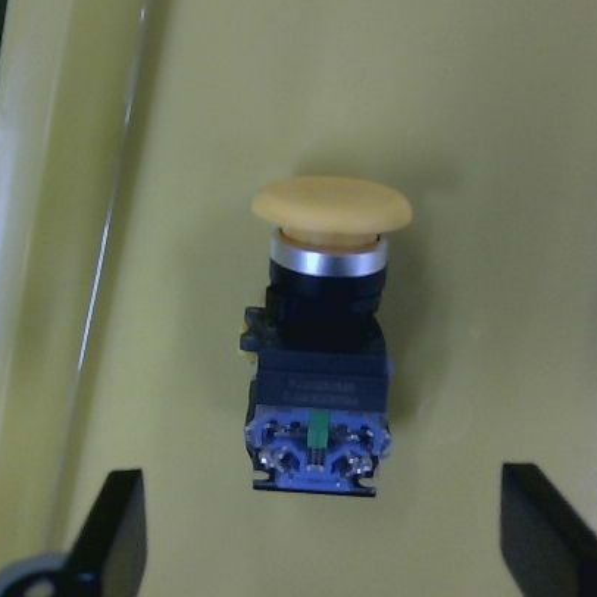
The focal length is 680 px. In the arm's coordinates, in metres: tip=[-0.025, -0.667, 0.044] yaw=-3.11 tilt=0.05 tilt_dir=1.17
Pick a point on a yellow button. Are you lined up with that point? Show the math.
Yellow button: pixel (319, 211)
Where the gripper would land: (316, 458)
Error right in the image ≈ 0.001 m
Error up in the image ≈ 0.064 m
Image right, in the arm's axes = (cos(yaw), sin(yaw)) = (cos(-3.11), sin(-3.11)) = (-1.000, -0.032)
Image up, in the arm's axes = (-sin(yaw), cos(yaw)) = (0.032, -1.000)
Move = error right · image right + error up · image up = 0.001 · (-1.000, -0.032) + 0.064 · (0.032, -1.000) = (0.001, -0.064) m
New position = tip + move = (-0.025, -0.667) + (0.001, -0.064) = (-0.024, -0.731) m
Distance to move = √(0.001² + (-0.064)²) = 0.064 m
Lined up (within 0.02 m)? 0.064 ≥ 0.02, so no
